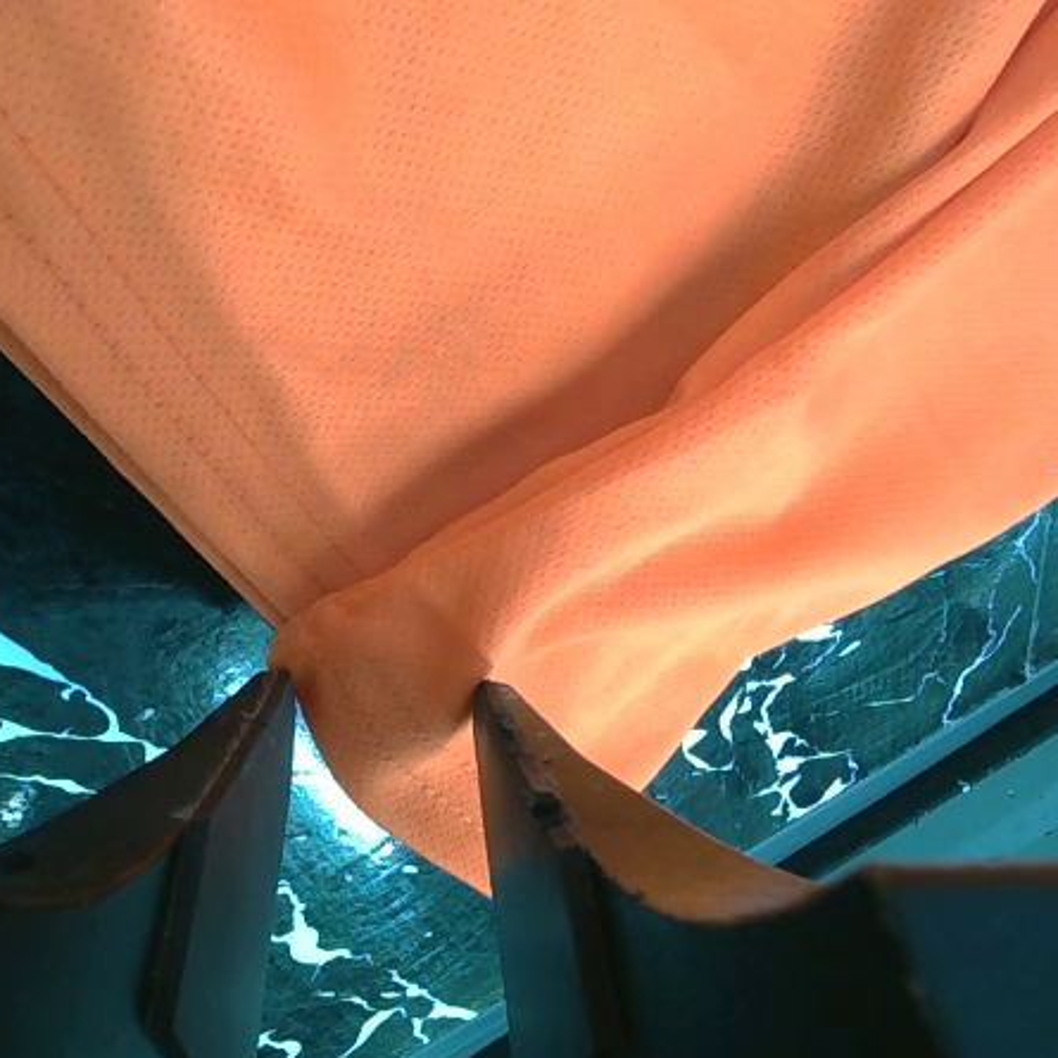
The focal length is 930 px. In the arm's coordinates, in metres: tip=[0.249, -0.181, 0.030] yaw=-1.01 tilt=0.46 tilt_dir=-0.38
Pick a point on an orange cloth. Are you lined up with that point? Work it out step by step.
Orange cloth: pixel (564, 345)
Where the gripper would land: (383, 699)
Error right in the image ≈ 0.037 m
Error up in the image ≈ 0.049 m
Image right, in the arm's axes = (cos(yaw), sin(yaw)) = (cos(-1.01), sin(-1.01)) = (0.532, -0.847)
Image up, in the arm's axes = (-sin(yaw), cos(yaw)) = (0.847, 0.532)
Move = error right × image right + error up × image up = 0.037 × (0.532, -0.847) + 0.049 × (0.847, 0.532) = (0.061, -0.005) m
New position = tip + move = (0.249, -0.181) + (0.061, -0.005) = (0.310, -0.186) m
Length of the move = √(0.061² + (-0.005)²) = 0.061 m
Lined up (within 0.02 m)? 0.061 ≥ 0.02, so no
